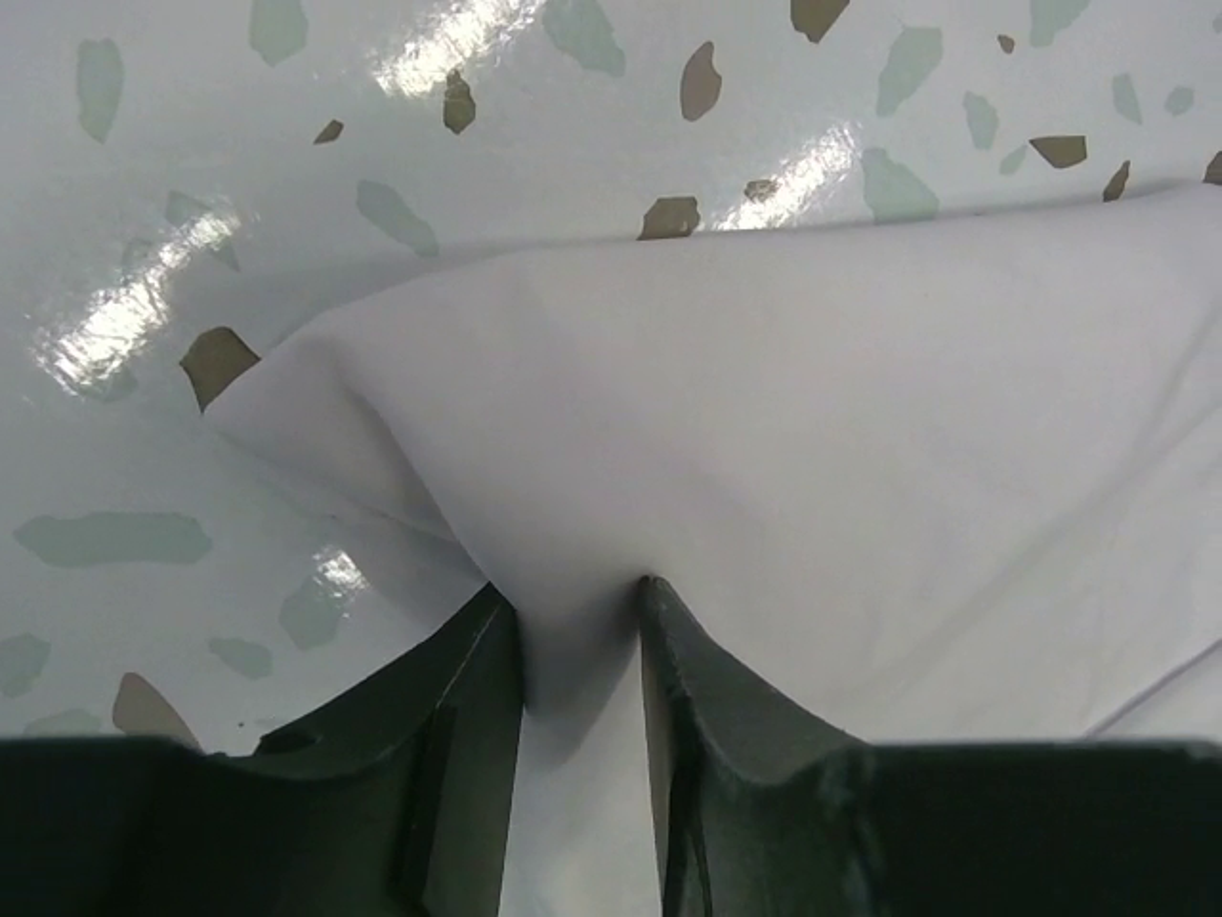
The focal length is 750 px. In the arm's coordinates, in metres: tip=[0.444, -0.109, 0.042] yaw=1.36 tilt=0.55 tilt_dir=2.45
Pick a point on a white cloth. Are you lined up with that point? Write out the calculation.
White cloth: at (802, 383)
Where the gripper would land: (564, 551)
Offset right in the picture ~ 0.061 m
Offset up in the picture ~ 0.031 m
Picture right, in the arm's axes = (cos(yaw), sin(yaw)) = (cos(1.36), sin(1.36)) = (0.209, 0.978)
Picture up, in the arm's axes = (-sin(yaw), cos(yaw)) = (-0.978, 0.209)
Move = offset right * picture right + offset up * picture up = 0.061 * (0.209, 0.978) + 0.031 * (-0.978, 0.209) = (-0.018, 0.066) m
Target = tip + move = (0.444, -0.109) + (-0.018, 0.066) = (0.426, -0.043) m
Length of the move = sqrt((-0.018)**2 + 0.066**2) = 0.068 m
Lined up (within 0.02 m)? 0.068 >= 0.02, so no
